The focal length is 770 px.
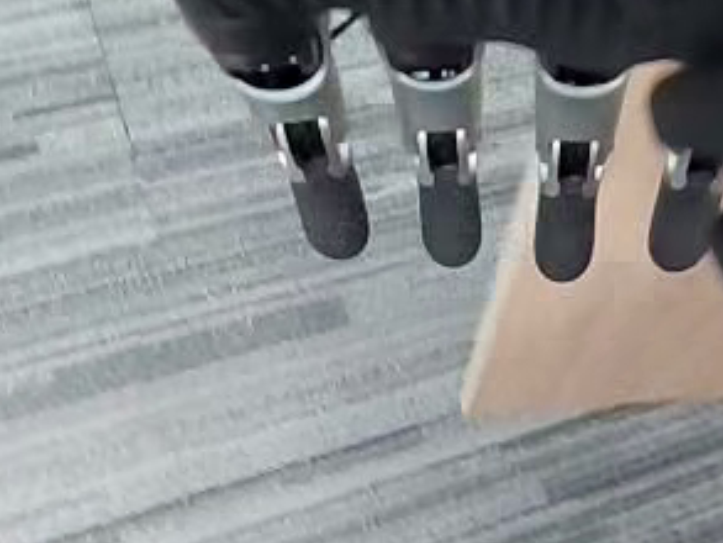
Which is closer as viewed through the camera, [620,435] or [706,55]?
[706,55]

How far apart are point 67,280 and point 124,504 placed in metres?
0.184

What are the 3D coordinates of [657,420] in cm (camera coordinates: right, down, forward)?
(23.6, 11.6, 58.3)

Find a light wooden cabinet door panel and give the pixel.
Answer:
[618,319]

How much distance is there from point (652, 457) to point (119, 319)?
0.424 m

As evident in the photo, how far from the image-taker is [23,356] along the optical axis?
610 millimetres

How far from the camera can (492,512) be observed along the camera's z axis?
1.790 ft

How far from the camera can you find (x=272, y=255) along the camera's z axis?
2.113 feet

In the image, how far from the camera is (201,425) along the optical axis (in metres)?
0.579

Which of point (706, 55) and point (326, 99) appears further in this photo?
point (326, 99)

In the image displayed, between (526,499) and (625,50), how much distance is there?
0.512m

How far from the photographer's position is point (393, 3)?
0.286 feet

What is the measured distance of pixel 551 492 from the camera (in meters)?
0.552

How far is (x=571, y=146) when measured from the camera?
0.159 m

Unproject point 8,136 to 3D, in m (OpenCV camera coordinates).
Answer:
(-0.275, -0.099, 0.696)

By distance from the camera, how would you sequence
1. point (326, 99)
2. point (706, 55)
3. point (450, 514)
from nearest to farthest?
1. point (706, 55)
2. point (326, 99)
3. point (450, 514)

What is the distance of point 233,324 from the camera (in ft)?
2.025

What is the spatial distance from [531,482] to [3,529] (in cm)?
37.1
